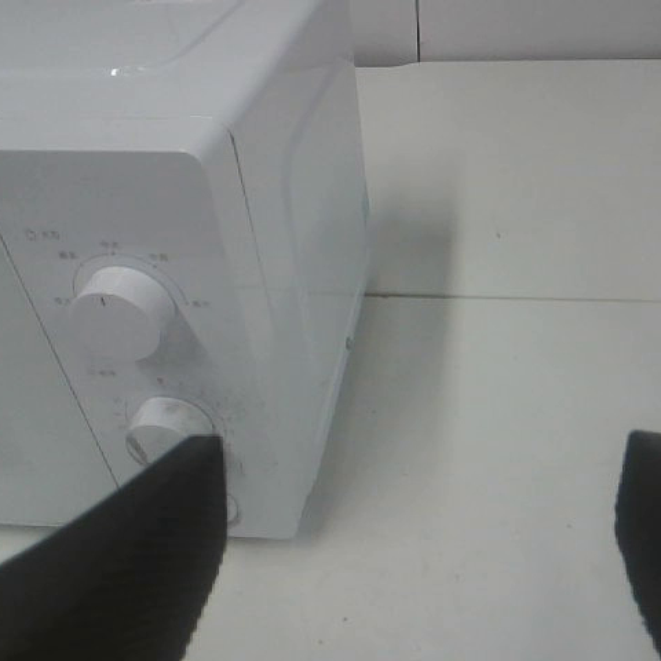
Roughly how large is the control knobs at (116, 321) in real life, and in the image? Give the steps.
Physical size ≈ 4.1 cm
Endpoints: (98, 355), (144, 273)
Size in pixels = √((144 − 98)² + (355 − 273)²) = 94 px
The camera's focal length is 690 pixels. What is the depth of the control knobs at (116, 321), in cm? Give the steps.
Distance = focal length × physical size / size in pixels = 690 × 4.1 / 94 = 30.1 cm
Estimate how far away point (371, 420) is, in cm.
48.8
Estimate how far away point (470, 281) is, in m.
0.619
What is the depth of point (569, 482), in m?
0.440
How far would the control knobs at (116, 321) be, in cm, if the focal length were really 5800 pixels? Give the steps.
Distance = focal length × physical size / size in pixels = 5800 × 4.1 / 94 = 253.0 cm
